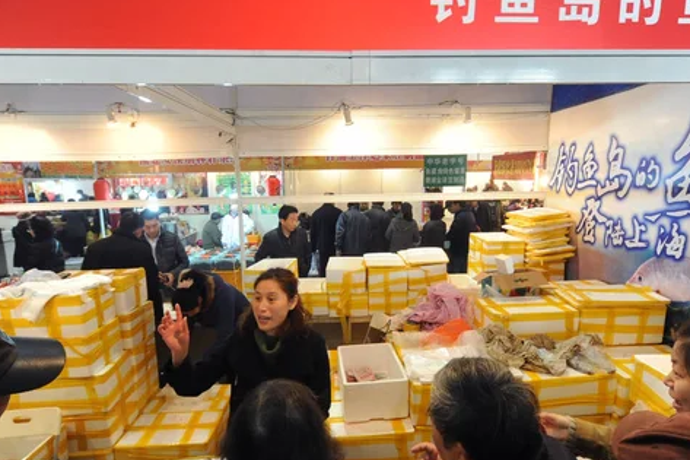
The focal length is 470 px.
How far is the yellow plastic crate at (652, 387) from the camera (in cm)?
242.4
